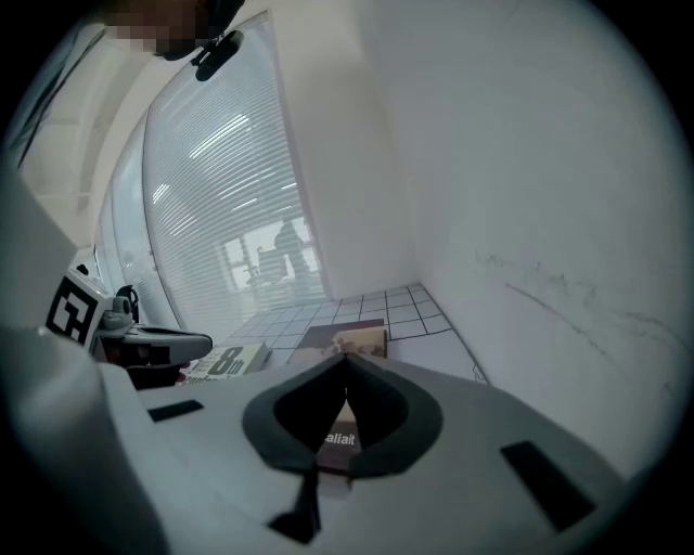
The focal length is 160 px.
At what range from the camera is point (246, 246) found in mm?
537

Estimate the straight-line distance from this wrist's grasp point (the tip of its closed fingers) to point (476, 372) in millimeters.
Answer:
197

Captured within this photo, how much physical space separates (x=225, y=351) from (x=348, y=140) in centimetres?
61.9

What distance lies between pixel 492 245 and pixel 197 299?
3.466ft

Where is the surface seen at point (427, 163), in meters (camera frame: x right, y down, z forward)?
(0.135, -0.187, 0.227)

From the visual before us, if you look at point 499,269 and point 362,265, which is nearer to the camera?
point 499,269

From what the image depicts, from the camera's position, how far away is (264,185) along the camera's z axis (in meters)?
0.467

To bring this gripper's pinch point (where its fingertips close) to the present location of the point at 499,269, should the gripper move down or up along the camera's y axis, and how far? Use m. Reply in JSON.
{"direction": "up", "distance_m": 0.058}

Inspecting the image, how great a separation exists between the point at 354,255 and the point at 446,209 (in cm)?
29.0

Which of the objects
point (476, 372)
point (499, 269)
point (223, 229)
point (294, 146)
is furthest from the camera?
point (223, 229)

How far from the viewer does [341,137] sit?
15.09 inches

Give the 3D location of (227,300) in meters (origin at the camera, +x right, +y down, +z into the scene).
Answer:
(-0.525, 0.115, 0.619)

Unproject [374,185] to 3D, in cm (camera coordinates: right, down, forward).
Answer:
(7.5, -24.3, 41.2)

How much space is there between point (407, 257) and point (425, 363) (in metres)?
0.312

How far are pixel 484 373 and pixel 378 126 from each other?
58.6 centimetres

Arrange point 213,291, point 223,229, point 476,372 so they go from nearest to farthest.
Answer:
point 476,372 → point 223,229 → point 213,291

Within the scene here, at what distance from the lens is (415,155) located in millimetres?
263

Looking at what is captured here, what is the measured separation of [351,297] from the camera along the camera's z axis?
1.642ft

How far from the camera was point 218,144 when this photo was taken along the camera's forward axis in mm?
432

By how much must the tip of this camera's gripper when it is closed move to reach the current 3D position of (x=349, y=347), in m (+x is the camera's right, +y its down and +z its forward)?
(0.011, 0.061, 0.137)

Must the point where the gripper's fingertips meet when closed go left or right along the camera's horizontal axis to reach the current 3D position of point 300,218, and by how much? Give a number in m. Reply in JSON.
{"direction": "left", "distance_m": 0.136}

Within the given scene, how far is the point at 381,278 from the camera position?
481mm

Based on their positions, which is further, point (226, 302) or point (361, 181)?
point (226, 302)

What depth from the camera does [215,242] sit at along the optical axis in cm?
55.2

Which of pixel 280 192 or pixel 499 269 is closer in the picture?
pixel 499 269

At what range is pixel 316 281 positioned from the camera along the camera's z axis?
530 mm

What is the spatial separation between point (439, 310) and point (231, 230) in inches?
27.79
